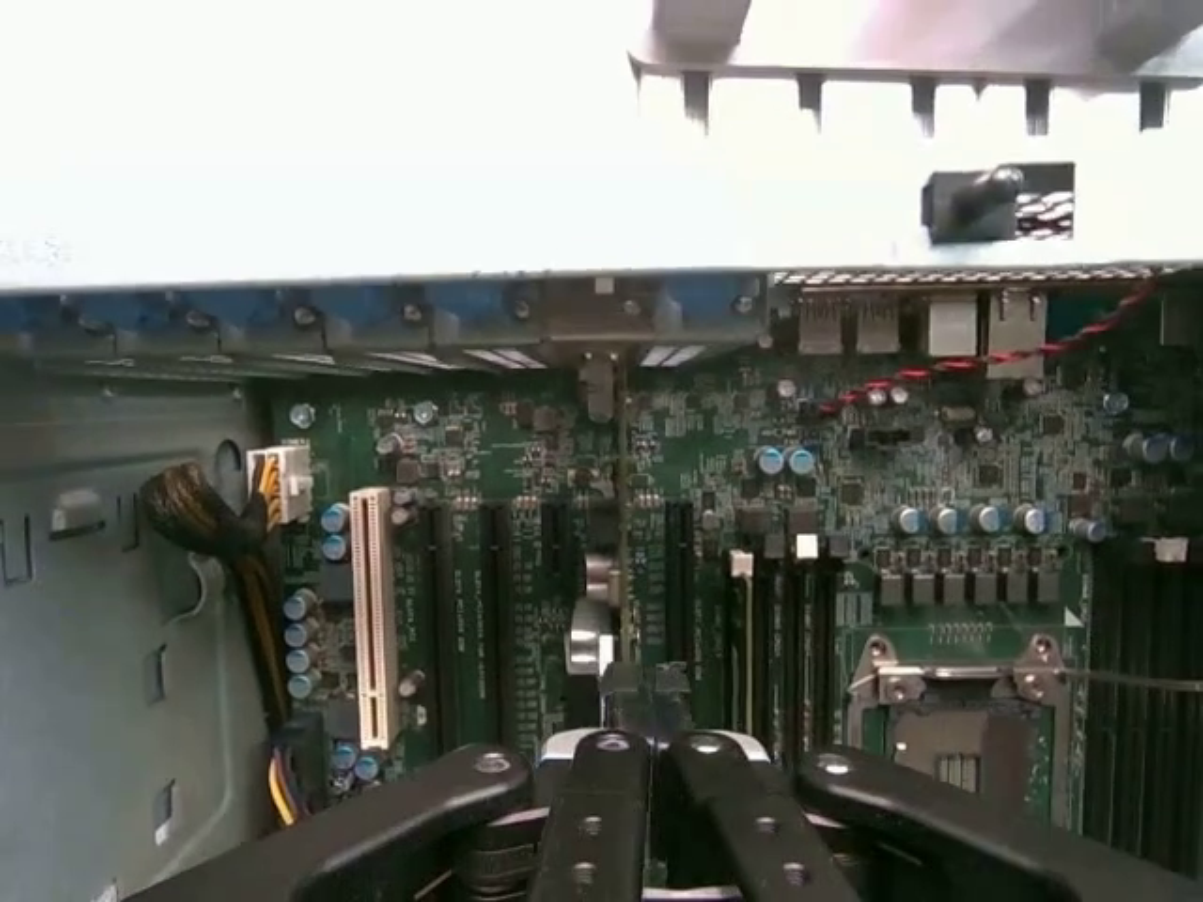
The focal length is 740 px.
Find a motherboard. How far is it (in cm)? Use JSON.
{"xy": [824, 521], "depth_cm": 24.8}
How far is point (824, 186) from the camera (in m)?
0.094
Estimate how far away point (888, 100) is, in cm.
25.6
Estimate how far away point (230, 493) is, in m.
0.235
